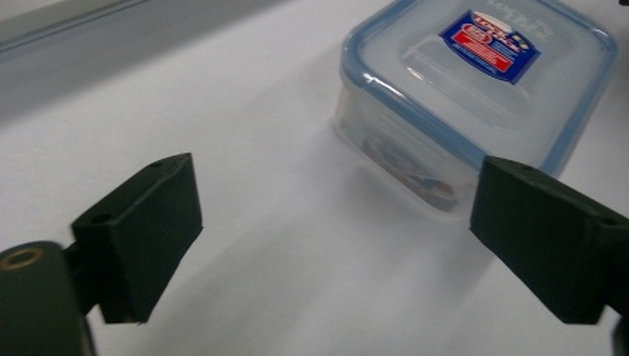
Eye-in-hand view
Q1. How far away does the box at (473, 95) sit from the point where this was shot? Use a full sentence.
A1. The camera is separated from the box at (473, 95) by 12.0 cm.

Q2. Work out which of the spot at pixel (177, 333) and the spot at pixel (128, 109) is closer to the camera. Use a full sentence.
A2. The spot at pixel (177, 333) and the spot at pixel (128, 109) differ in depth, and the closer of them is the spot at pixel (177, 333).

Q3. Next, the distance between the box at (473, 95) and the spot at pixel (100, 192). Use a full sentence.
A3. The segment joining the box at (473, 95) and the spot at pixel (100, 192) has a length of 15.5 cm.

